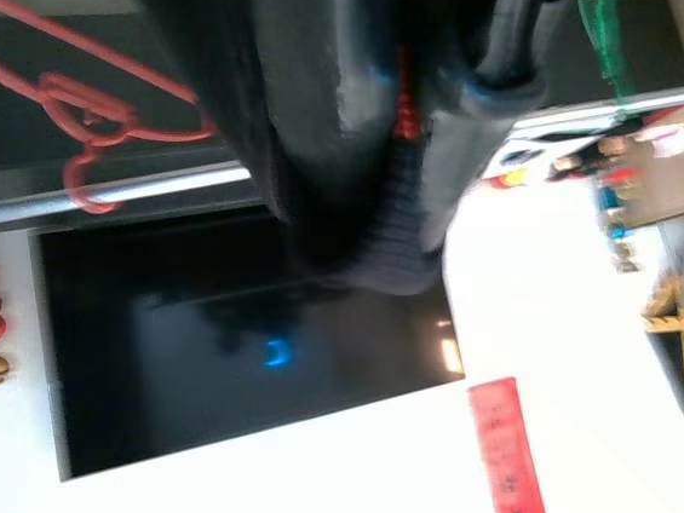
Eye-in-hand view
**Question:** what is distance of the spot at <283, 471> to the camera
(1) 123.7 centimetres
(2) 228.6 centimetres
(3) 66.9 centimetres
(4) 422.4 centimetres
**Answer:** (1) 123.7 centimetres

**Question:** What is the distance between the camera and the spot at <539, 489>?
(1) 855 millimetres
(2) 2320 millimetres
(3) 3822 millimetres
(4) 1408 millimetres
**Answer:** (4) 1408 millimetres

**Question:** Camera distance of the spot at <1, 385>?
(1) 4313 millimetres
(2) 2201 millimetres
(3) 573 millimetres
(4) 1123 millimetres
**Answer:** (4) 1123 millimetres

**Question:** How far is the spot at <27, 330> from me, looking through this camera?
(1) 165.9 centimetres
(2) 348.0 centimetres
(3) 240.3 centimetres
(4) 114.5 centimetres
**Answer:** (4) 114.5 centimetres

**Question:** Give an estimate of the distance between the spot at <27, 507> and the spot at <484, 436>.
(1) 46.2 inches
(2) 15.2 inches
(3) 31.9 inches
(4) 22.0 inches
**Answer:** (1) 46.2 inches

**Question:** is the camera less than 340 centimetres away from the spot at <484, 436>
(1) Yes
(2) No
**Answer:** (1) Yes

